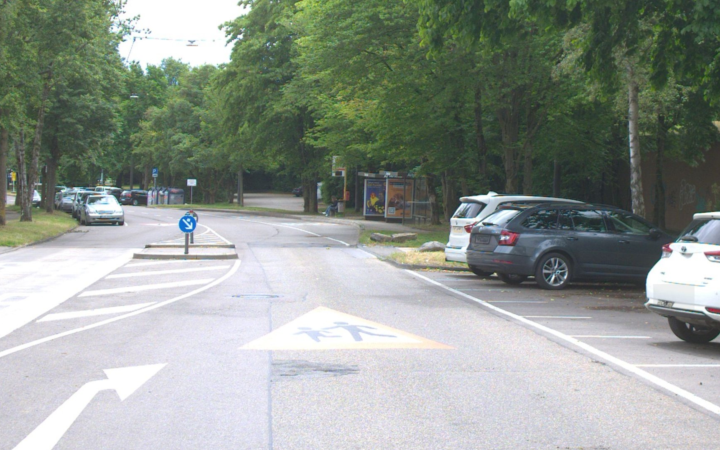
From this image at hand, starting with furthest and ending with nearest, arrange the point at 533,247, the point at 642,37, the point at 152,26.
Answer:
the point at 152,26, the point at 642,37, the point at 533,247

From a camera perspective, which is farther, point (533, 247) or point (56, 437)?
point (533, 247)

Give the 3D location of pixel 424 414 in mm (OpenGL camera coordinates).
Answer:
(456, -1331, -10125)

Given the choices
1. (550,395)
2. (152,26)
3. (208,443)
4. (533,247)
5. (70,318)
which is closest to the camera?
(208,443)

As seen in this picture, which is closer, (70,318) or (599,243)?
(70,318)

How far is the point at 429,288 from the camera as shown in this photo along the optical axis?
940 inches

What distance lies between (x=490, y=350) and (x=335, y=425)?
16.2 ft

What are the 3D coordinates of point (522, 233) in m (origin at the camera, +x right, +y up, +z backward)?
(2.73, -0.14, -23.99)

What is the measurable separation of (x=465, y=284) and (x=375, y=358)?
11.5 metres

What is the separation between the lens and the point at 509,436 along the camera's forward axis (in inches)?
368

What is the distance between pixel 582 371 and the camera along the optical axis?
1268cm

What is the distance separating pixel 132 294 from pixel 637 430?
502 inches

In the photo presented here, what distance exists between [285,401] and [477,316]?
795 centimetres

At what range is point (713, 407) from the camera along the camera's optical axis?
10727mm

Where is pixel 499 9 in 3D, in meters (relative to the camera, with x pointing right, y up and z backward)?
(2.63, 4.01, -26.85)

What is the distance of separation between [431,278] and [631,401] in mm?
15522

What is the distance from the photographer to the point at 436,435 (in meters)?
9.34

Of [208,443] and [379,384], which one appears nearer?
[208,443]

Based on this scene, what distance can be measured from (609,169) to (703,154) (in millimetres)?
13651

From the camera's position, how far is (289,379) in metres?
11.9

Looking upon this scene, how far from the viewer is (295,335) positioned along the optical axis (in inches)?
611

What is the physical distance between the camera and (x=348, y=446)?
345 inches

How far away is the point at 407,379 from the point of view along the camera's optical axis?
39.4 feet
